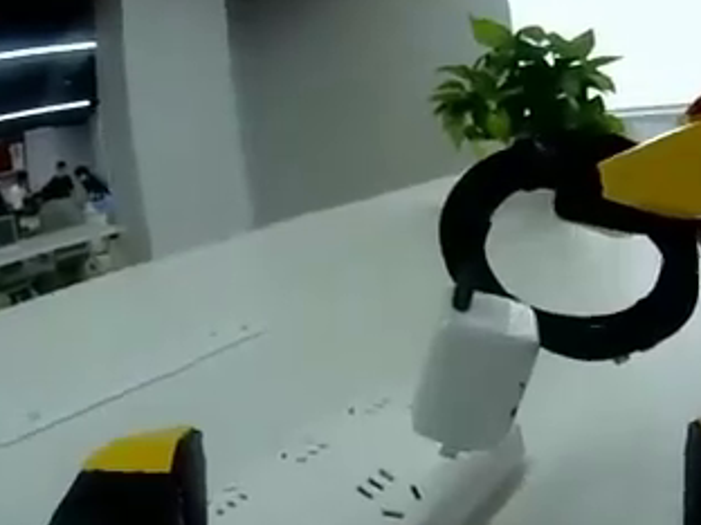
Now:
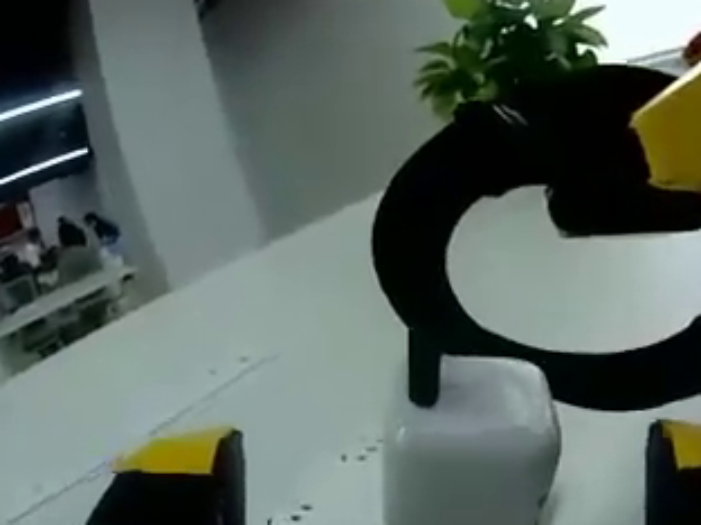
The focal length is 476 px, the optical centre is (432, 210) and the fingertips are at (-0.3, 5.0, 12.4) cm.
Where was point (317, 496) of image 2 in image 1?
[330, 438]
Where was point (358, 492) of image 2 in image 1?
[368, 435]
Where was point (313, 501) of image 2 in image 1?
[326, 441]
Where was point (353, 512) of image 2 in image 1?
[365, 449]
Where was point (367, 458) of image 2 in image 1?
[375, 411]
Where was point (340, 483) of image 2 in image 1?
[349, 429]
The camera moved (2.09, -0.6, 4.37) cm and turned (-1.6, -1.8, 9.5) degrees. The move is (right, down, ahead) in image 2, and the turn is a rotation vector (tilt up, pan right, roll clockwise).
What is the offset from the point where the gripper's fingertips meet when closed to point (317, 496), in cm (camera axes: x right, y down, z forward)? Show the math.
Same point in image 1: (330, 438)
Lens distortion: too large to triangulate
Estimated depth ≈ 15.2 cm
Right of the camera ≈ -4.3 cm
Down from the camera ≈ 10.8 cm
From the fingertips = (right, down, depth) - fingertips = (-4.3, 10.8, 15.2) - (-0.3, 5.0, 12.4) = (-4.0, 5.8, 2.8) cm
Between the fingers? no
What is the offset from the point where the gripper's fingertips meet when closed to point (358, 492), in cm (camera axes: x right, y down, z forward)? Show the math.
Same point in image 1: (368, 435)
Lens distortion: too large to triangulate
Estimated depth ≈ 14.7 cm
Right of the camera ≈ -2.6 cm
Down from the camera ≈ 10.1 cm
From the fingertips = (right, down, depth) - fingertips = (-2.6, 10.1, 14.7) - (-0.3, 5.0, 12.4) = (-2.3, 5.1, 2.3) cm
Between the fingers? no
